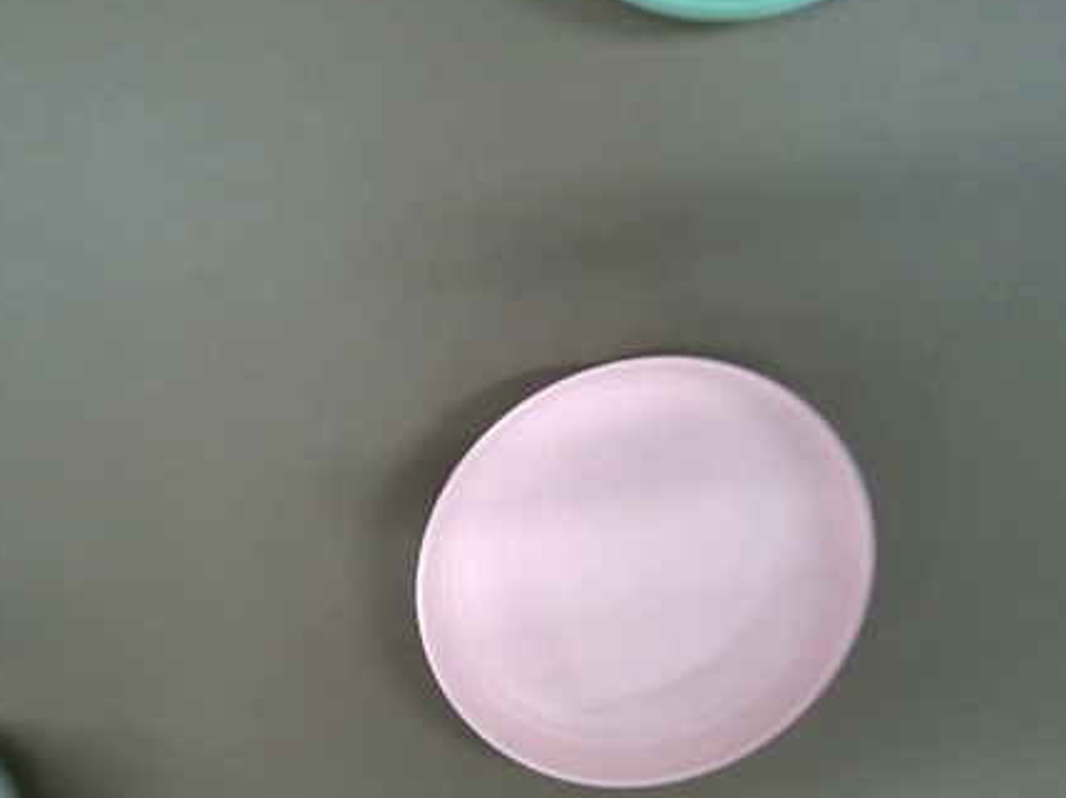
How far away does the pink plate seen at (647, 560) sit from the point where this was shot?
17.2 inches
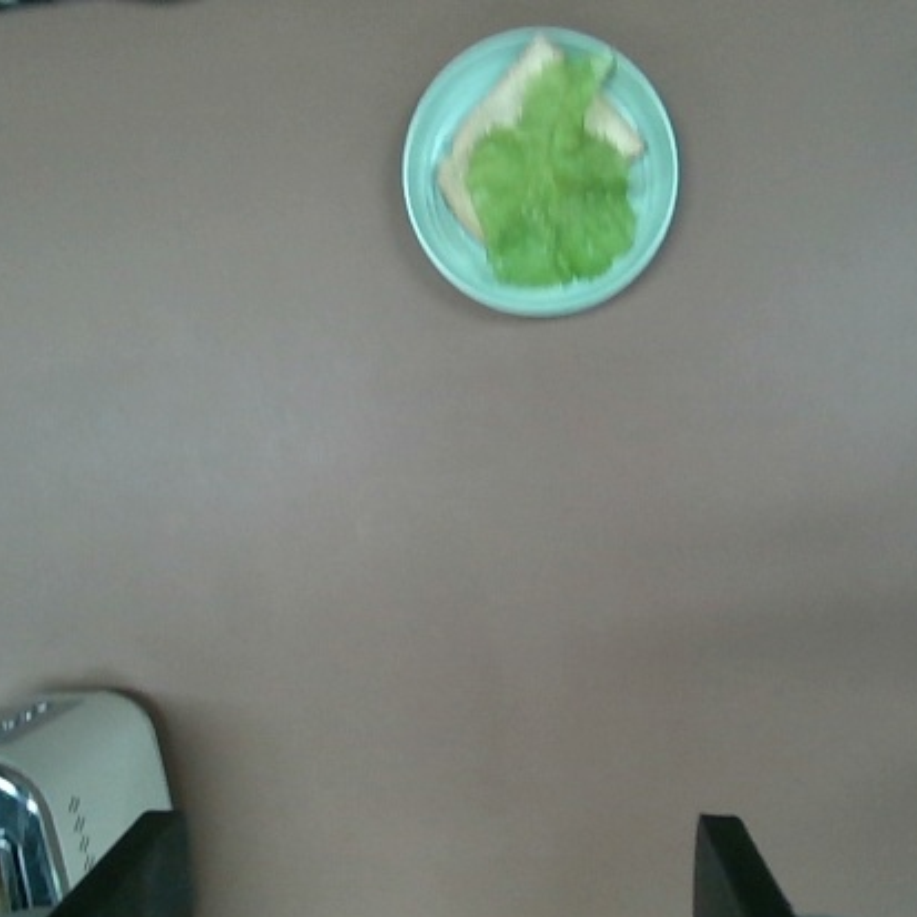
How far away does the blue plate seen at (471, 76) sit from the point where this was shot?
24.3 inches
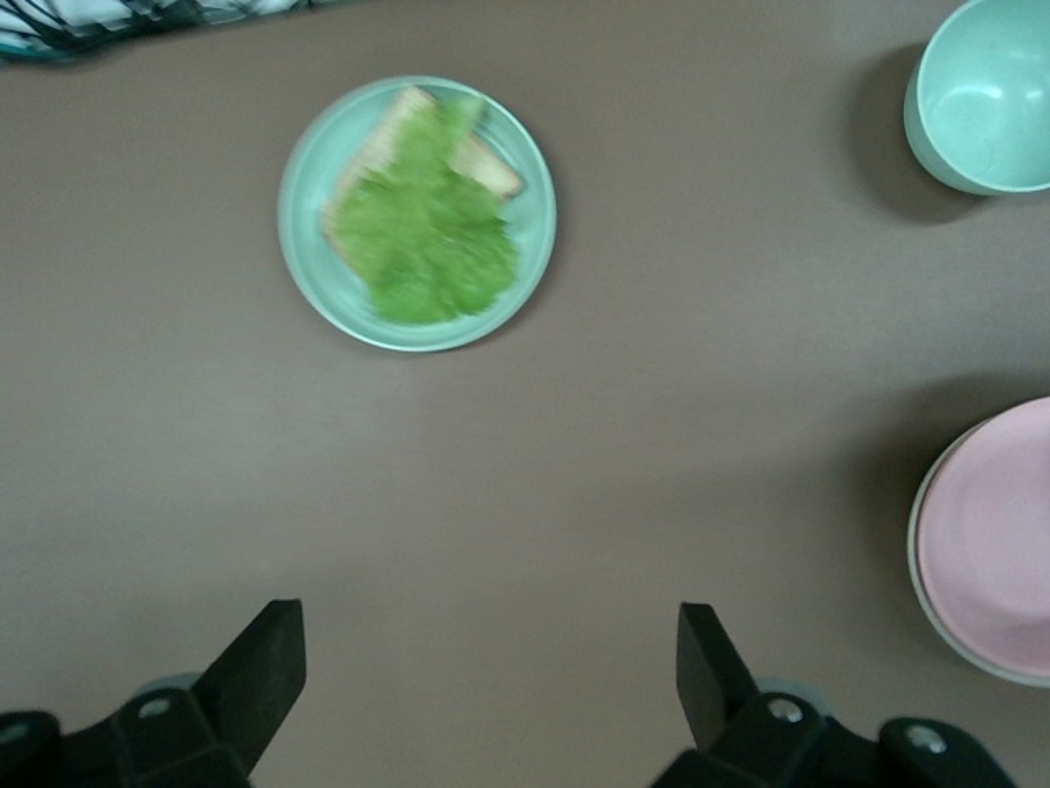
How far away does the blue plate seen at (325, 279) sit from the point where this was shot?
18.5 inches
